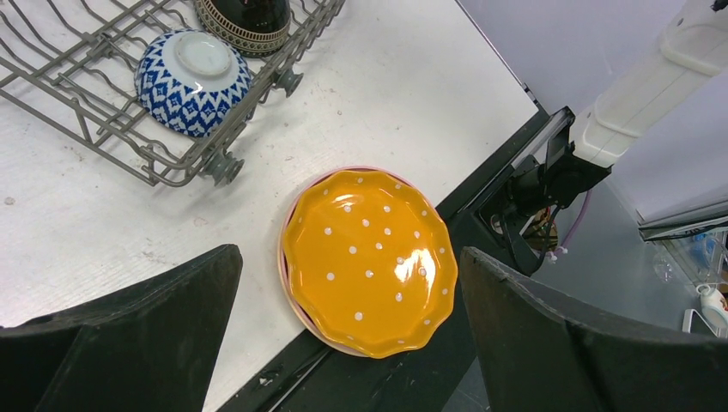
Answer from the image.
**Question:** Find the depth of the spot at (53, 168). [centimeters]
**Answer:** 31.7 cm

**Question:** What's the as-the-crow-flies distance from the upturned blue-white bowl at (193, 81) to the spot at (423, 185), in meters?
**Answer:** 0.304 m

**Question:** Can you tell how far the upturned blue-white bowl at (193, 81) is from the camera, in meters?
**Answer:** 0.342 m

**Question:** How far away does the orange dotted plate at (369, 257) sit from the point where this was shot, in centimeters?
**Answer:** 39.4 cm

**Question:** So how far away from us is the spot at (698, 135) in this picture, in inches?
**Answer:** 24.9 in

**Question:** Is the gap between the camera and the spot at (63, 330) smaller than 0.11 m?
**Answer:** Yes

